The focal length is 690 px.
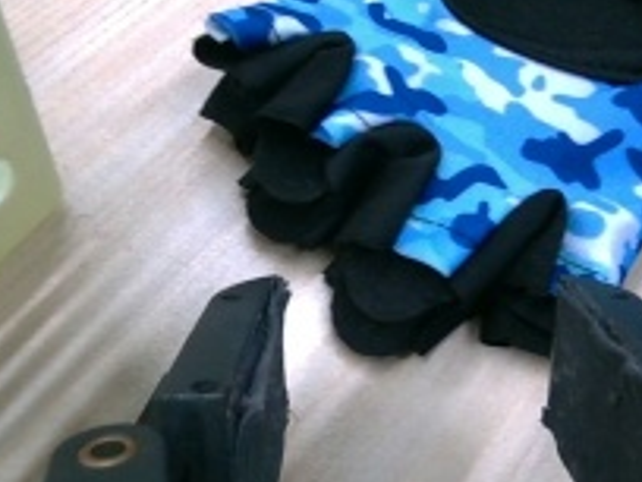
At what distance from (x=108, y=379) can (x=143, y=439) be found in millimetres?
58

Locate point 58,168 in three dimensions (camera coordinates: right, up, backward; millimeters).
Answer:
(-52, 14, -140)

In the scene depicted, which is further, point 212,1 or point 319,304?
point 212,1

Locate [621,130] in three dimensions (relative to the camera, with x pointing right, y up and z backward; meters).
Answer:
(0.055, 0.020, -0.124)

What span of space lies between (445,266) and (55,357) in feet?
0.228

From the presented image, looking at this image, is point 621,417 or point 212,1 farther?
point 212,1

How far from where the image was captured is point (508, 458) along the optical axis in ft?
0.389

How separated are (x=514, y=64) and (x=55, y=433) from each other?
0.106m

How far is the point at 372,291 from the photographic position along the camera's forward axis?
0.123 meters

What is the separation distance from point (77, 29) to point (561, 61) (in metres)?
0.105

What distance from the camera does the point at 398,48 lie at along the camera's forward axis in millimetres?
132

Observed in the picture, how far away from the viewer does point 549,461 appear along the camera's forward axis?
119 mm

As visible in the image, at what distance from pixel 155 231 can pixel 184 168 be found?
0.051 feet

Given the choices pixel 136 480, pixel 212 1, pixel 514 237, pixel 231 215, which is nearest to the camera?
pixel 136 480

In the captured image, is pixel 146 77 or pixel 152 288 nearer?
pixel 152 288

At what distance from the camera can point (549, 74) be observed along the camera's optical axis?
0.423 feet

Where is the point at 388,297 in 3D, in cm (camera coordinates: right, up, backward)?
(1.2, -1.0, -12.2)

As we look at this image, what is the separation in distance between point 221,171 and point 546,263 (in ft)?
0.221

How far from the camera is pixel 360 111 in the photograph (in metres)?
0.125

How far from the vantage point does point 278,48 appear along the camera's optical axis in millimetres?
130

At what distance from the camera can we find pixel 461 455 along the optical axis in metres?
0.118

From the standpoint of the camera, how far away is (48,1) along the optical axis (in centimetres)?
16.2

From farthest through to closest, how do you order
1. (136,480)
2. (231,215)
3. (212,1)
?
(212,1), (231,215), (136,480)
